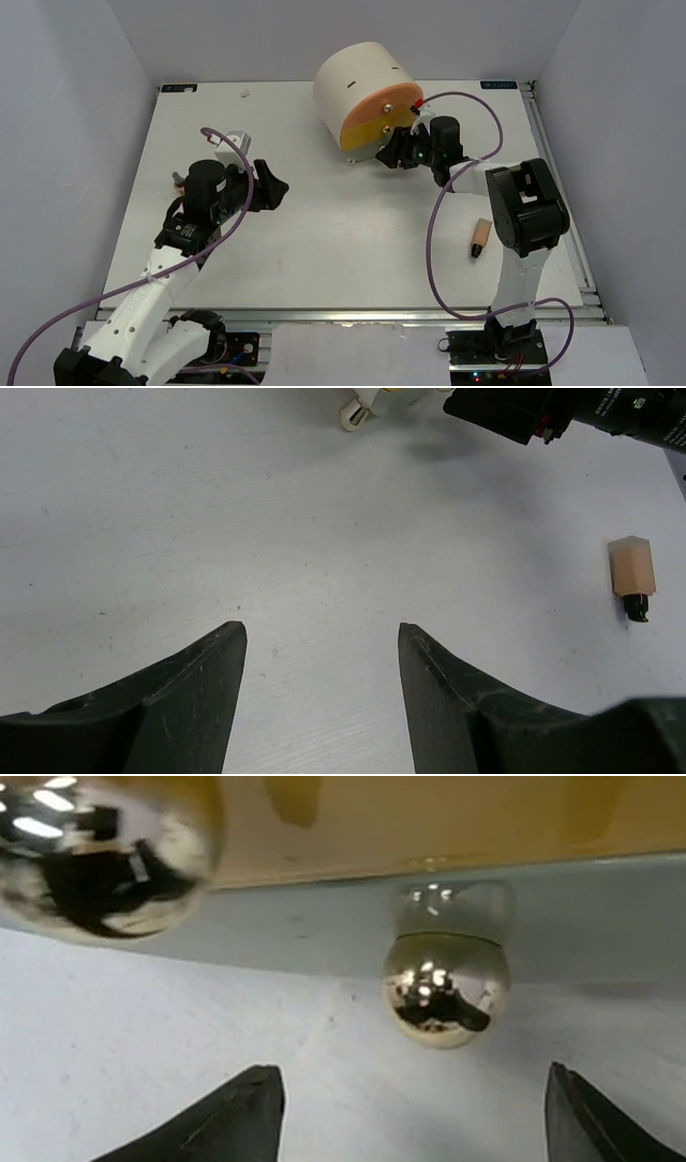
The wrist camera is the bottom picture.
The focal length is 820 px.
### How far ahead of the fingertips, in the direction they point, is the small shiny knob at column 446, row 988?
6 mm.

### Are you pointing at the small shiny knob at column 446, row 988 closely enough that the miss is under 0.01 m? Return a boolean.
False

